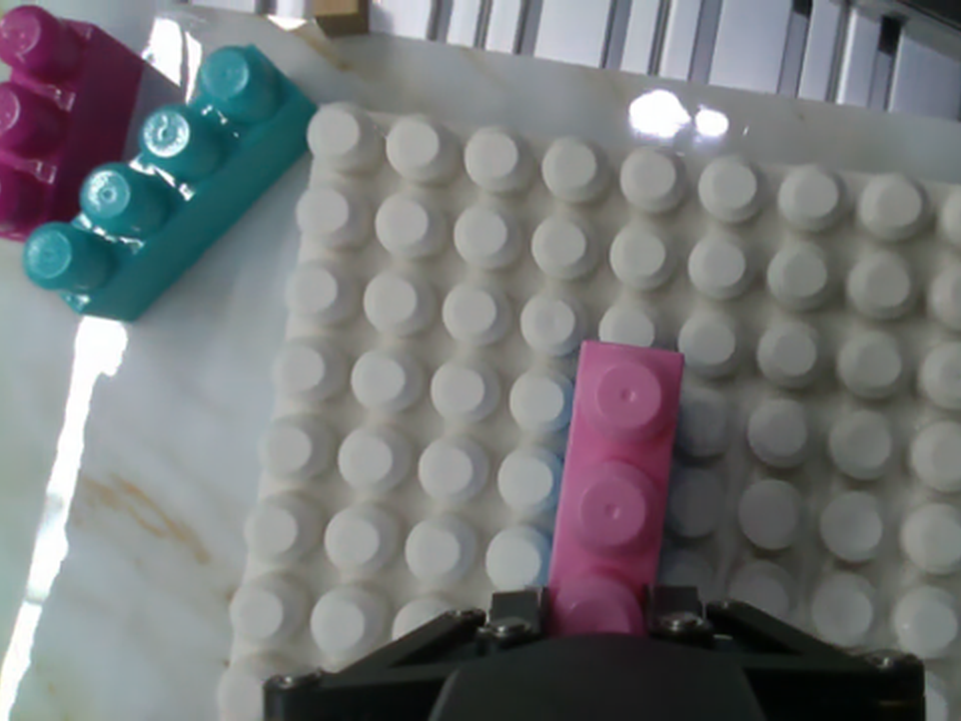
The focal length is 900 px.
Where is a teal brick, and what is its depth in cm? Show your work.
Position in the image: (161, 203)
Edges: (62, 297), (285, 78)
Size in pixels = √((285 − 62)² + (297 − 78)²) = 313 px
Real size ≈ 12.2 cm
Depth = focal length × real size ÷ size in pixels = 900 × 12.2 ÷ 313 = 35.1 cm
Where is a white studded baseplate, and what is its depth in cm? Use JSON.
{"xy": [953, 483], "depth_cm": 34.7}
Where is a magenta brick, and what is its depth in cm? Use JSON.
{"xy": [55, 113], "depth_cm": 36.3}
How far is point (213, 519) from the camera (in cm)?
39.4
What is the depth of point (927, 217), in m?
0.356
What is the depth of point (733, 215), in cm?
35.7
